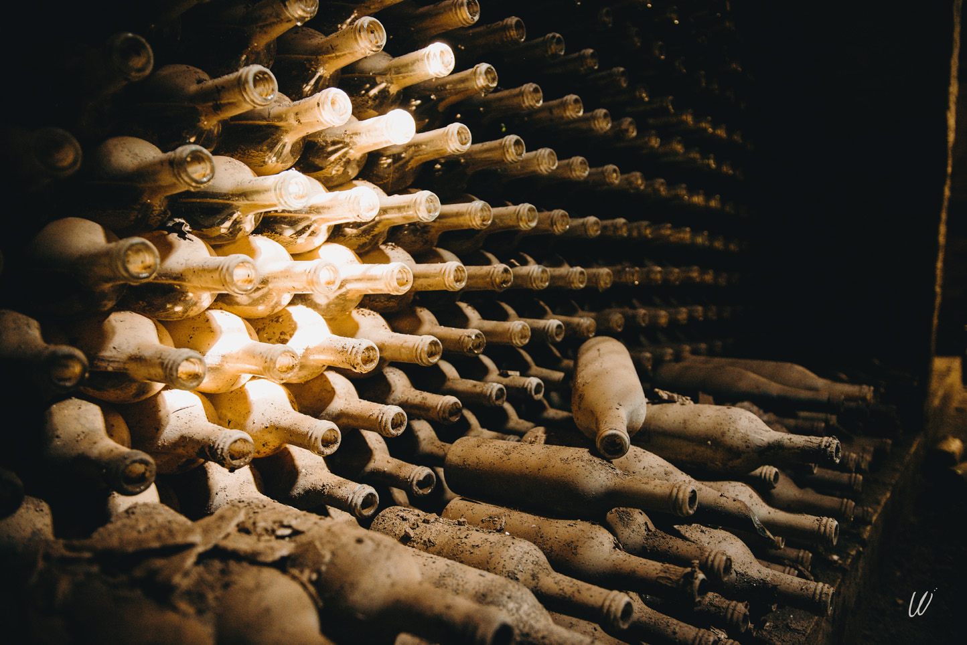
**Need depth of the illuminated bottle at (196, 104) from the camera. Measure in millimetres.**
Roughly 562 millimetres.

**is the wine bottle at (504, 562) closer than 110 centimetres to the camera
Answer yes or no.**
Yes.

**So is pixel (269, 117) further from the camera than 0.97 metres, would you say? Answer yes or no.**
No.

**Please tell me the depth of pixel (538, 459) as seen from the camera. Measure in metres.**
Roughly 0.764 metres.

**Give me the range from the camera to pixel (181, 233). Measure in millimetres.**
Roughly 605 millimetres.

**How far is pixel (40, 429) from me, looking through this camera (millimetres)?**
Roughly 515 millimetres.

